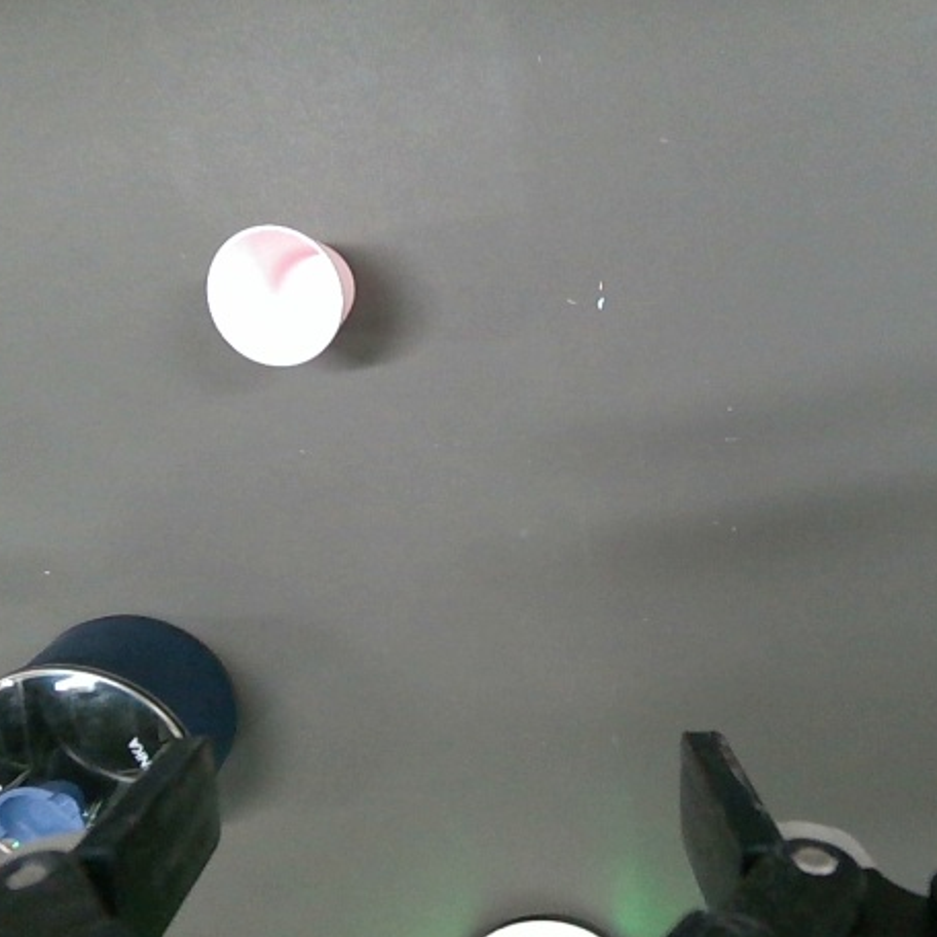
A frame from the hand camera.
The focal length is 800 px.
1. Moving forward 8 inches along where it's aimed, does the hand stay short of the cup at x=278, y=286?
yes
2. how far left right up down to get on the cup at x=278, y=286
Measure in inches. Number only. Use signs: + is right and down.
-5.2, -6.2
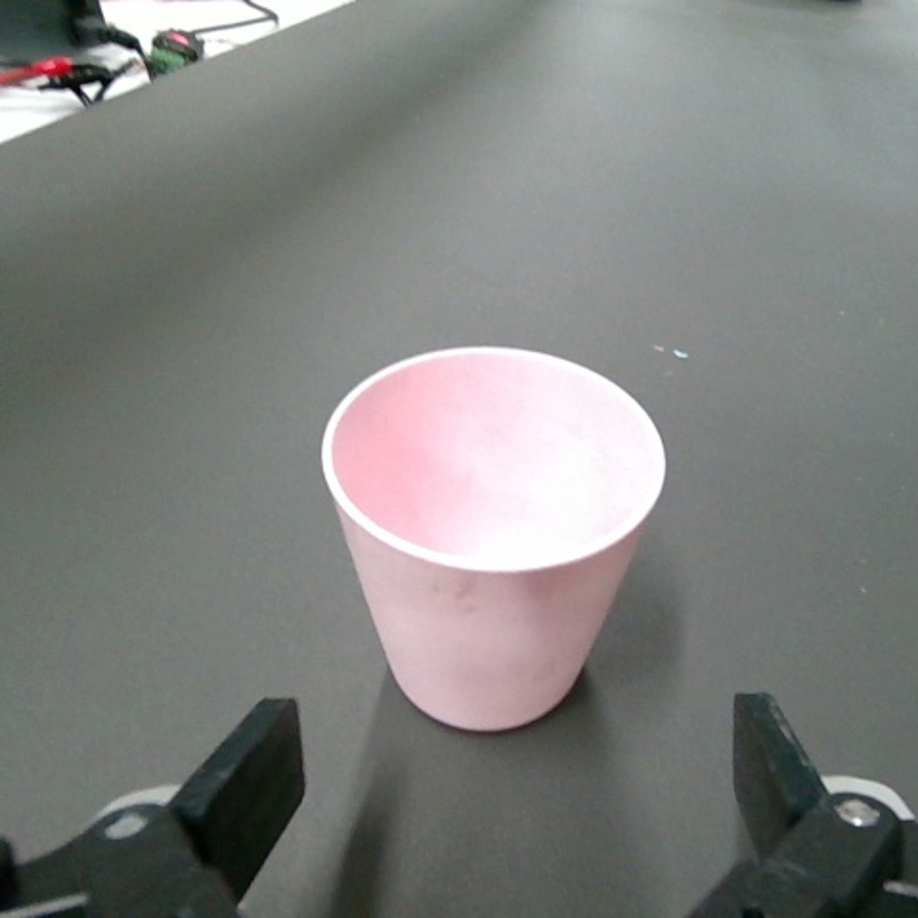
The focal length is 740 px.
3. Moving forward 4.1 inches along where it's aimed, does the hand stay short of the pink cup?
no
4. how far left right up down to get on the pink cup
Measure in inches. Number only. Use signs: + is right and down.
-0.4, -2.2
